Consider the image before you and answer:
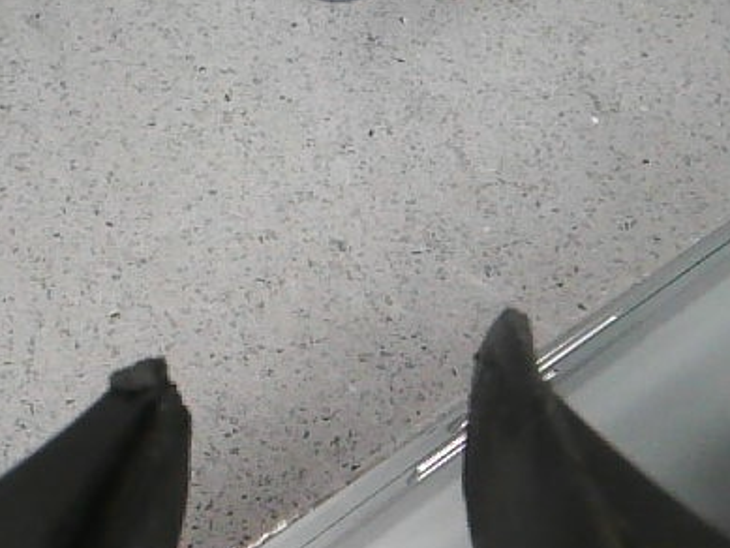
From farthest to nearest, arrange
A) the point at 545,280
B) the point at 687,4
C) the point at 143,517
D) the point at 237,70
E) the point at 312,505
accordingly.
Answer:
the point at 687,4, the point at 237,70, the point at 545,280, the point at 312,505, the point at 143,517

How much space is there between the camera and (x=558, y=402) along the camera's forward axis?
4.12 inches

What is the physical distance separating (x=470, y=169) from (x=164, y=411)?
0.284 m

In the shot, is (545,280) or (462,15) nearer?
(545,280)

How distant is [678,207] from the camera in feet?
1.241

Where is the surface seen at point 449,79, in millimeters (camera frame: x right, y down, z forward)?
(36, -84, 393)

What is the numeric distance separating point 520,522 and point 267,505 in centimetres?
23.2

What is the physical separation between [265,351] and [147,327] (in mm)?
45

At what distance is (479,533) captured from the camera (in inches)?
4.72

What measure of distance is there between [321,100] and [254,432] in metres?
0.141

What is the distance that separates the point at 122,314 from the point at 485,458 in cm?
25.0

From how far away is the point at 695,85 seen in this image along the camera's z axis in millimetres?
400

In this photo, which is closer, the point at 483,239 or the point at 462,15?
the point at 483,239

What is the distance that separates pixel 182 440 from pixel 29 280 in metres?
0.254

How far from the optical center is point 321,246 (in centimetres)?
36.0

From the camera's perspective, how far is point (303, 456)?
0.330m

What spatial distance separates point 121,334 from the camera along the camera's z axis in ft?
1.121

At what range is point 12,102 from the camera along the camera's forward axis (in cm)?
37.3

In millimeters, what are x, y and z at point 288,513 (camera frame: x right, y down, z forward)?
(-27, 82, 323)

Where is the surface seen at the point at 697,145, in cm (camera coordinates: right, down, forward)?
(14.0, -5.4, 38.9)

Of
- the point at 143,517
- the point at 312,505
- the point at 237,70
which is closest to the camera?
the point at 143,517

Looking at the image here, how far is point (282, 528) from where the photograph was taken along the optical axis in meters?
0.322

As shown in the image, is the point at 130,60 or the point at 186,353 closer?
the point at 186,353
